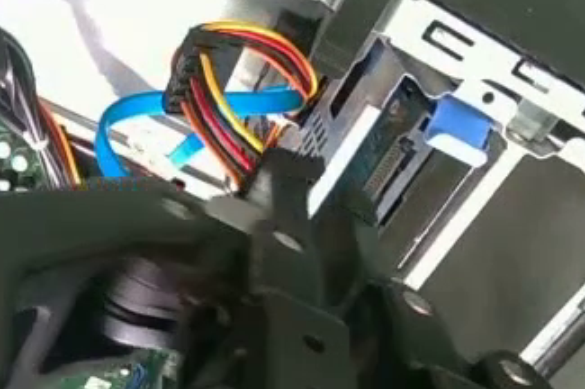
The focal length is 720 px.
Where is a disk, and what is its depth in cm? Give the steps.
Pixel: (449, 125)
Opposite edges: (431, 116), (487, 144)
Span in pixels = √((487 − 431)² + (144 − 116)²) = 63 px
Physical span ≈ 1.7 cm
Depth = focal length × physical span / span in pixels = 720 × 1.7 / 63 = 19.4 cm
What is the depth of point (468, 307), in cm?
28.1
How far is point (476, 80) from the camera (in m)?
0.18
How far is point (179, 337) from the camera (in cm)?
10.9
